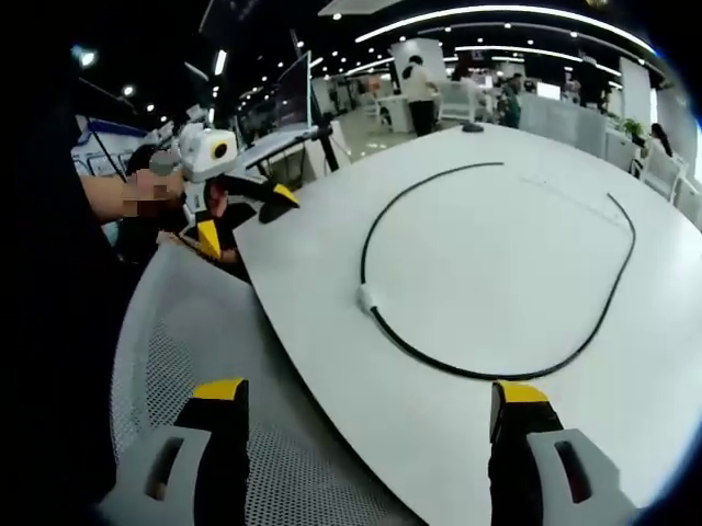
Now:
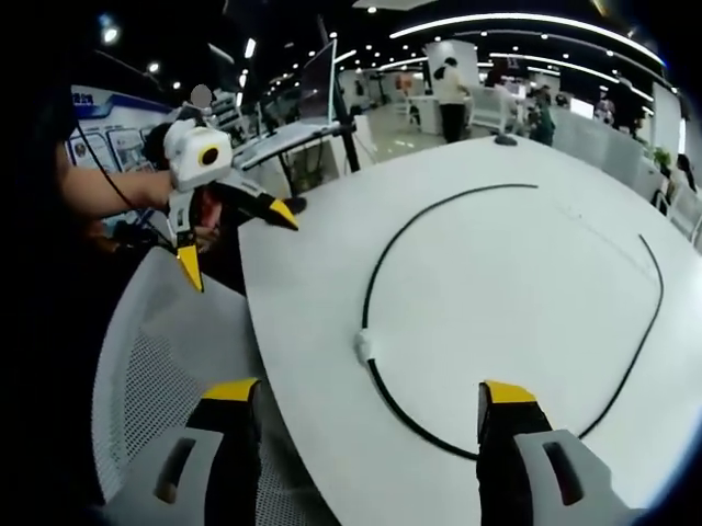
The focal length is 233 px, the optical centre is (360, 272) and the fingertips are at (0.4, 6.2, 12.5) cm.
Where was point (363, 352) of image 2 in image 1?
[365, 302]
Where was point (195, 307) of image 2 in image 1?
[206, 298]
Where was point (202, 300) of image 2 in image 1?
[212, 291]
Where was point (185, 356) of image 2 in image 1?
[200, 345]
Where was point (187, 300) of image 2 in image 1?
[198, 292]
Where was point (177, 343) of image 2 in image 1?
[191, 333]
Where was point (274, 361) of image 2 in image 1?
[286, 328]
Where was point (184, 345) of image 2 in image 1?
[199, 335]
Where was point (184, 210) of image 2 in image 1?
[200, 196]
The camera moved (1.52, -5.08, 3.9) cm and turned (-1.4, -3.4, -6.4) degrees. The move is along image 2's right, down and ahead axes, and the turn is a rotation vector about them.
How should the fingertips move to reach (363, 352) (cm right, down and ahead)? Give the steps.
Match in image 1: (365, 302)
Lens distortion: small
Corrected for the turn = (365, 302) rotated by (1.4, 3.4, 6.4) degrees = (376, 297)
Disparity in y = 297 - 352 = -55 px
Pixels from centre = 297 - 272 = 25 px
Depth = (focal length · move down - pixels from centre · move ahead) / disparity = (233 · (-5.08) - 25 · 3.9) / (-55) = (-1183.64 - 97.5) / (-55) = -1281.14 / (-55) = 23.3 cm
Right of the camera ≈ 0.3 cm
Down from the camera ≈ 8.4 cm
From the fingertips = (right, down, depth) - fingertips = (0.3, 8.4, 23.3) - (0.4, 6.2, 12.5) = (-0.1, 2.2, 10.8) cm
If I closed now, would that point be between the fingertips? no
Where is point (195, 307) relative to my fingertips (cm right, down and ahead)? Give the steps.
Match in image 1: (206, 298)
Lens distortion: too large to triangulate
Estimated depth ≈ 24.1 cm
Right of the camera ≈ -21.1 cm
Down from the camera ≈ 4.5 cm
From the fingertips = (right, down, depth) - fingertips = (-21.1, 4.5, 24.1) - (0.4, 6.2, 12.5) = (-21.5, -1.7, 11.6) cm
If I closed now, would that point be between the fingertips? no
